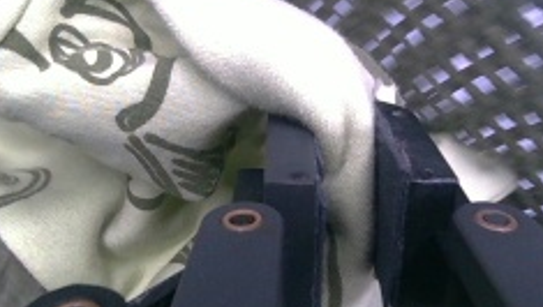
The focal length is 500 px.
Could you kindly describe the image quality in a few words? Slightly blurry and low resolution
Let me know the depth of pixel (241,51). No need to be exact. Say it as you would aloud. Ninety millimetres.
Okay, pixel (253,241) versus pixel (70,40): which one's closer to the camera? Pixel (253,241).
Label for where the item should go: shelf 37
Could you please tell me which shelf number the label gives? Shelf 37
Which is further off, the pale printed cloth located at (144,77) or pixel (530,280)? The pale printed cloth located at (144,77).
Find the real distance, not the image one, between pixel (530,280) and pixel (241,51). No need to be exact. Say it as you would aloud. Fifty-eight millimetres.
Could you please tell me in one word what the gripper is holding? Cloth
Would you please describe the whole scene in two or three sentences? A dark gripper has a fold of pale, yellowish-white fabric between its jaws. The fabric is printed with dark line drawings, including what looks like an eye and part of a face. Behind it is a dark, woven-looking surface with small light gaps.
